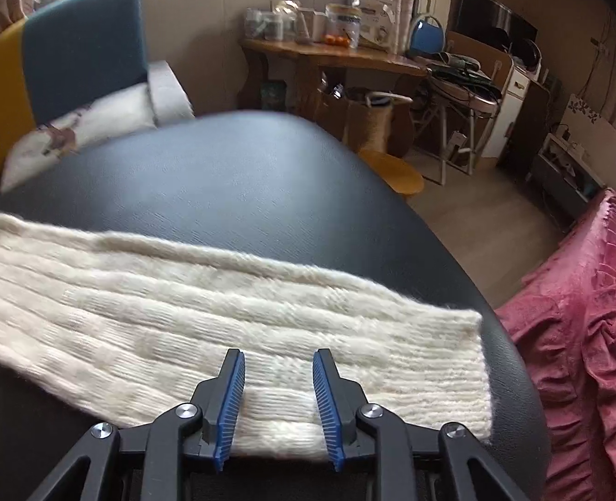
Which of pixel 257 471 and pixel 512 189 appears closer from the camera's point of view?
pixel 257 471

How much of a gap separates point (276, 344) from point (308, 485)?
0.073 m

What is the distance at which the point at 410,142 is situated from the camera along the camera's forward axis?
3.330ft

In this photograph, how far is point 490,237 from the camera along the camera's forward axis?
1079mm

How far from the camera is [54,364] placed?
4.00 inches

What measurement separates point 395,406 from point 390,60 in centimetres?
92.2

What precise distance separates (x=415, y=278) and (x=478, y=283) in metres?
0.901

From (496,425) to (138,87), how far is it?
2.918ft

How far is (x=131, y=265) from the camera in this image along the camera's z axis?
0.509 ft

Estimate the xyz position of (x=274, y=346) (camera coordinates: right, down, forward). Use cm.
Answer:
(-1.6, 4.7, 13.4)

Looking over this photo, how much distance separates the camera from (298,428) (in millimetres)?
108

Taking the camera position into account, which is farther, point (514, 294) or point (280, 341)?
point (514, 294)

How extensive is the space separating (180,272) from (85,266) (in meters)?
0.075

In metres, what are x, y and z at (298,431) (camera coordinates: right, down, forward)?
(-0.003, 0.079, 0.107)

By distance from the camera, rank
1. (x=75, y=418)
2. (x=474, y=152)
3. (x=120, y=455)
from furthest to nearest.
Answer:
(x=474, y=152) > (x=75, y=418) > (x=120, y=455)

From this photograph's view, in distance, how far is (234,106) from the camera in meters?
1.061

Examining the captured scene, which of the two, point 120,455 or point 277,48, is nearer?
point 120,455

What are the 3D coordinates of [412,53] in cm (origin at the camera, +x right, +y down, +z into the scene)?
(50.8, -92.4, 102.4)

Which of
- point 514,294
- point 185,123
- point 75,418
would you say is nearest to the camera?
point 75,418

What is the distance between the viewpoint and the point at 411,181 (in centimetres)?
83.3

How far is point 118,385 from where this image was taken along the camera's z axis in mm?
105

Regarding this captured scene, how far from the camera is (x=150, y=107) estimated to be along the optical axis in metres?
0.533

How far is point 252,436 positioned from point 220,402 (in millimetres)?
43
